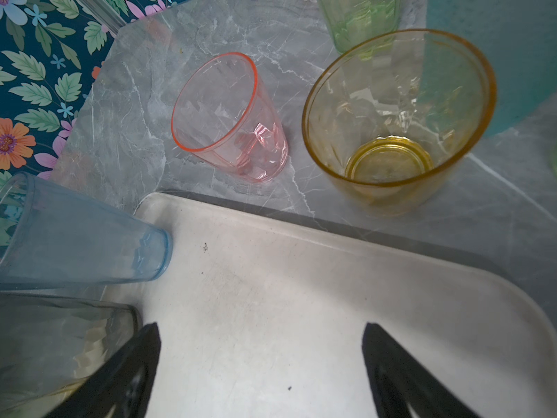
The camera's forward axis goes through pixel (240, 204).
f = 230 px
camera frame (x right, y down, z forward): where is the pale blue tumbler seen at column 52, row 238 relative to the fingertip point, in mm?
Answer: [-151, -25, 79]
